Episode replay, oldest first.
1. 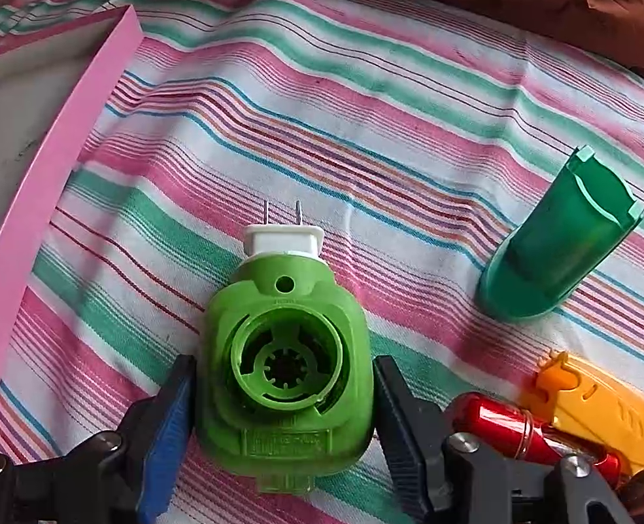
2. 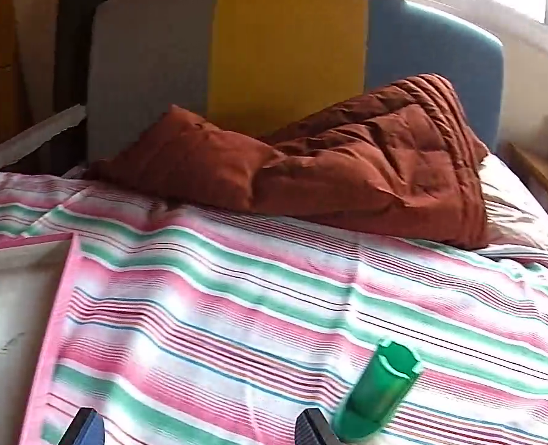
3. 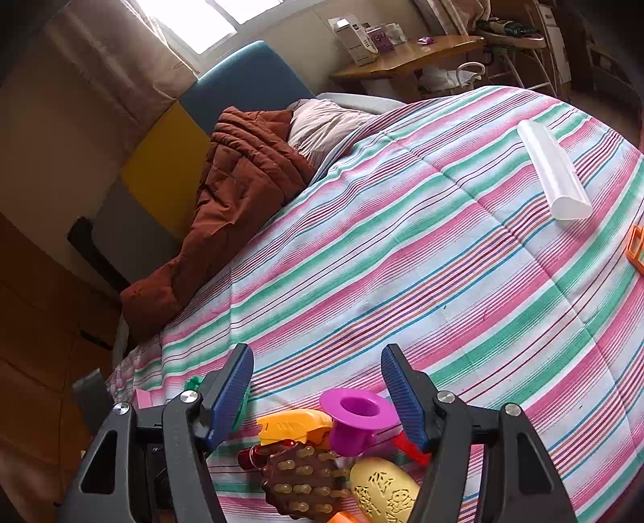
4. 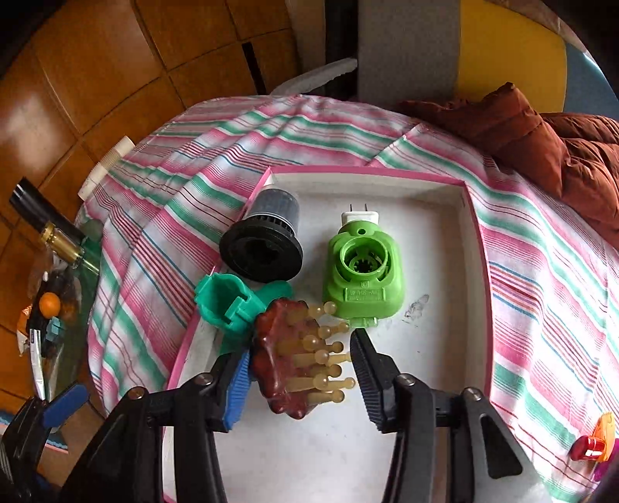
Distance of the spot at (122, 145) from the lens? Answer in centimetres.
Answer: 51.3 cm
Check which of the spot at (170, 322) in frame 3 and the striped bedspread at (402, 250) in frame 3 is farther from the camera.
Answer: the spot at (170, 322) in frame 3
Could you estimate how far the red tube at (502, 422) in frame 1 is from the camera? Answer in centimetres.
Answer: 10.5 cm
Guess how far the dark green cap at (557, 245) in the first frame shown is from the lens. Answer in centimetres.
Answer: 12.8 cm
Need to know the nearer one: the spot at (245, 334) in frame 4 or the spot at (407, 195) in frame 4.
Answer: the spot at (245, 334) in frame 4
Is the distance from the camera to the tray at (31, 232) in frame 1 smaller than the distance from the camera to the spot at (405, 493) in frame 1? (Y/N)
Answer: N
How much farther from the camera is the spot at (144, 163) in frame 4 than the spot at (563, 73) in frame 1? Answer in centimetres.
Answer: 18.6 cm
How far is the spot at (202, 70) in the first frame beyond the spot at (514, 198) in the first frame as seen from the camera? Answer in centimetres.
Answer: 3.4 cm
